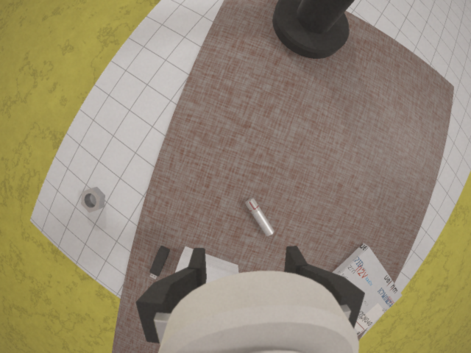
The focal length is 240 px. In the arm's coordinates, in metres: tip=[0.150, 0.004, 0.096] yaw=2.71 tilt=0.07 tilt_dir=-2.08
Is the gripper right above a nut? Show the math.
Nut: pixel (88, 202)
Where the gripper would land: (238, 220)
Gap right in the image ≈ -0.178 m
Gap up in the image ≈ 0.018 m
Image right, in the arm's axes = (cos(yaw), sin(yaw)) = (cos(2.71), sin(2.71)) = (-0.908, 0.418)
Image up, in the arm's axes = (-sin(yaw), cos(yaw)) = (-0.418, -0.908)
Move = gap right * image right + gap up * image up = -0.178 * (-0.908, 0.418) + 0.018 * (-0.418, -0.908) = (0.154, -0.091) m
New position = tip + move = (0.150, 0.004) + (0.154, -0.091) = (0.304, -0.087) m
Length of the move = sqrt(0.154^2 + (-0.091)^2) = 0.179 m
Lined up (within 0.02 m)? 0.179 >= 0.02, so no
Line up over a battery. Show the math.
Battery: pixel (260, 216)
Where the gripper would land: (238, 220)
Gap right in the image ≈ 0.021 m
Gap up in the image ≈ 0.006 m
Image right, in the arm's axes = (cos(yaw), sin(yaw)) = (cos(2.71), sin(2.71)) = (-0.908, 0.418)
Image up, in the arm's axes = (-sin(yaw), cos(yaw)) = (-0.418, -0.908)
Move = gap right * image right + gap up * image up = 0.021 * (-0.908, 0.418) + 0.006 * (-0.418, -0.908) = (-0.022, 0.003) m
New position = tip + move = (0.150, 0.004) + (-0.022, 0.003) = (0.128, 0.007) m
Length of the move = sqrt((-0.022)^2 + 0.003^2) = 0.022 m
Lined up already (within 0.02 m)? 0.022 >= 0.02, so no
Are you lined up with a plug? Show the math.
Plug: pixel (159, 262)
Where the gripper would land: (238, 220)
Gap right in the image ≈ -0.091 m
Gap up in the image ≈ -0.049 m
Image right, in the arm's axes = (cos(yaw), sin(yaw)) = (cos(2.71), sin(2.71)) = (-0.908, 0.418)
Image up, in the arm's axes = (-sin(yaw), cos(yaw)) = (-0.418, -0.908)
Move = gap right * image right + gap up * image up = -0.091 * (-0.908, 0.418) + (-0.049) * (-0.418, -0.908) = (0.103, 0.006) m
New position = tip + move = (0.150, 0.004) + (0.103, 0.006) = (0.253, 0.010) m
Length of the move = sqrt(0.103^2 + 0.006^2) = 0.103 m
Lined up (within 0.02 m)? 0.103 >= 0.02, so no
